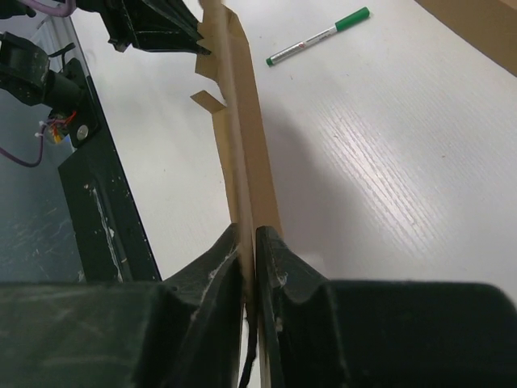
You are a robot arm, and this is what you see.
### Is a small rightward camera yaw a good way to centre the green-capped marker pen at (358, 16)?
yes

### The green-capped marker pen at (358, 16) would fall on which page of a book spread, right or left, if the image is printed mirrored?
left

